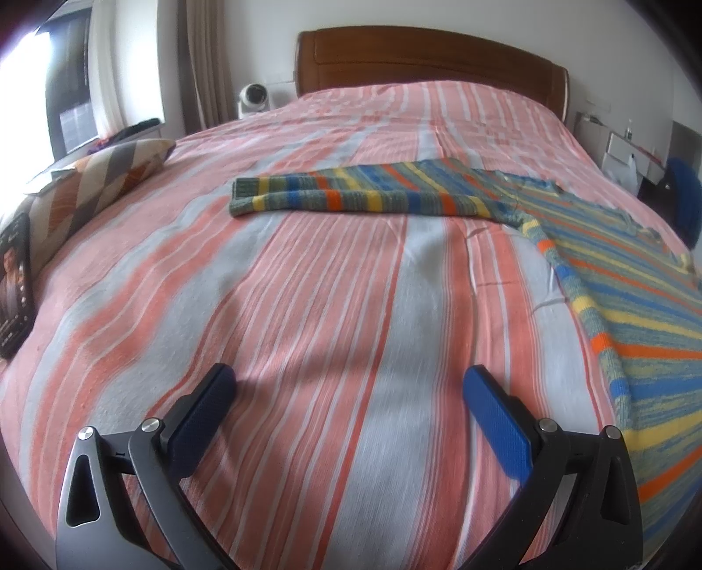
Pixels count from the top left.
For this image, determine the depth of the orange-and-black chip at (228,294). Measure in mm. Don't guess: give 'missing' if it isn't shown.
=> missing
I'd like the distance from the camera to the pink-and-white striped bedspread at (307,307). Measure in mm. Don't guess: give 'missing' if it isn't shown.
=> About 131 mm.
